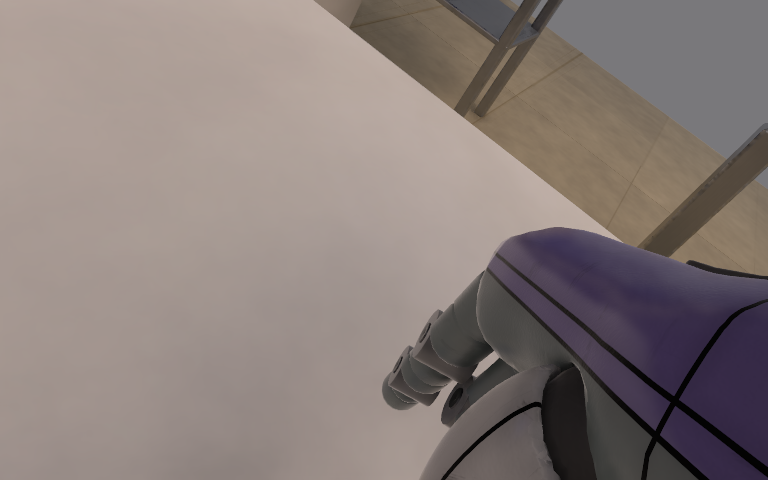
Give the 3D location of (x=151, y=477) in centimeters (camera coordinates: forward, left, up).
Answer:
(20.8, 7.7, -7.8)

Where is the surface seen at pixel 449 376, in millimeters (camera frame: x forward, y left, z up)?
(178, -18, -39)

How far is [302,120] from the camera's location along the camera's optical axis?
1.304ft

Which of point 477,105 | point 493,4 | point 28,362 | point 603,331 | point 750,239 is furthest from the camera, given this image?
point 750,239

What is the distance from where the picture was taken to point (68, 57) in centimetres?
33.6

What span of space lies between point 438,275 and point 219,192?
0.413 ft

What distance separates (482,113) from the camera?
2.349m

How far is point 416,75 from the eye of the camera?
7.761 ft

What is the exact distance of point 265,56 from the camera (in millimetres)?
432

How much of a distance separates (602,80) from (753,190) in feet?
3.188

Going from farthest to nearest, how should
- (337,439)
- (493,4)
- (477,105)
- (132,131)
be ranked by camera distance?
1. (477,105)
2. (493,4)
3. (132,131)
4. (337,439)

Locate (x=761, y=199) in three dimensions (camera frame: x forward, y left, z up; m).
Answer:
(3.259, -1.951, 0.209)

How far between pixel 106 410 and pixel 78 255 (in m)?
0.070

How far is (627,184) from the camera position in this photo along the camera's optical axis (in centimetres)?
257.2

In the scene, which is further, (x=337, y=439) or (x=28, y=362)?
(x=337, y=439)

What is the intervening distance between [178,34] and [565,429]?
38.6 cm

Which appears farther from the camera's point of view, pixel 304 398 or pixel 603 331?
pixel 304 398

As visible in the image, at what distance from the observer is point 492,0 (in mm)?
2149

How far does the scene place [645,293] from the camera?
8.4cm

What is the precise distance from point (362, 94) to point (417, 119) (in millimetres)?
45

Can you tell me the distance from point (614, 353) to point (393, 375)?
12.7 cm

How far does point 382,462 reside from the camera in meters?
0.252

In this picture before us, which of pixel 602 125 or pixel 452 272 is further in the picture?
pixel 602 125
